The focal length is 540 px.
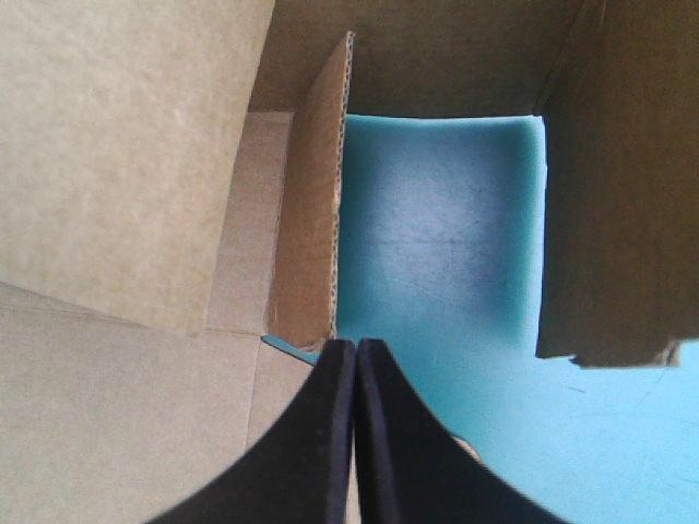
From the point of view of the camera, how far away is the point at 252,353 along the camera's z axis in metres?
0.230

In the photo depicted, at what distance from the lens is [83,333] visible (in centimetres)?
24.0

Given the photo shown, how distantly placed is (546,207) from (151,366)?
7.12 inches

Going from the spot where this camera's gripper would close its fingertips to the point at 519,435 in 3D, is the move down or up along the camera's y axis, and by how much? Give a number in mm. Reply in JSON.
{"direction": "down", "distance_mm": 47}

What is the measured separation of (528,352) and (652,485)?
6.6 cm

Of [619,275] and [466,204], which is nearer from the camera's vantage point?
[619,275]

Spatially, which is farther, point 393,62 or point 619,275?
point 393,62

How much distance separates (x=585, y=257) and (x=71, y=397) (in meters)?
0.216

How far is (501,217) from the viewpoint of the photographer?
0.227 metres

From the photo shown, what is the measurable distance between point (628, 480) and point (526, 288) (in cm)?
8.1

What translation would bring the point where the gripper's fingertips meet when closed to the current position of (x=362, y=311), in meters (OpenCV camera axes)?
(0.005, 0.000, 0.107)

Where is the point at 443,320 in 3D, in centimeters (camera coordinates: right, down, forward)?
(4.0, 3.5, 22.5)

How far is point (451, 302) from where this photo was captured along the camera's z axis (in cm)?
22.6

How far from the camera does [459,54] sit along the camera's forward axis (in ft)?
0.636

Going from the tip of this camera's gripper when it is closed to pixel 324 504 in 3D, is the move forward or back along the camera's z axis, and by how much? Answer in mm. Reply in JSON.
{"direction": "back", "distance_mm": 60}

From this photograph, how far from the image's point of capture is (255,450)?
76mm

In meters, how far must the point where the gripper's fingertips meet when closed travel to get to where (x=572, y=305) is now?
0.100

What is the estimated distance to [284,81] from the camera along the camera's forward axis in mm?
220

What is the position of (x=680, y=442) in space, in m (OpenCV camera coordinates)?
(0.128, 0.079, 0.209)

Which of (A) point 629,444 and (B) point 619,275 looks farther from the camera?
(A) point 629,444

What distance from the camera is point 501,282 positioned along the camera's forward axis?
8.83 inches

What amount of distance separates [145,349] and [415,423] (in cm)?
18.2

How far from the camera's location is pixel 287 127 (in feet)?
0.793

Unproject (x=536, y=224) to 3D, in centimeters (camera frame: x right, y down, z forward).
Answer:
(7.9, -0.5, 22.6)
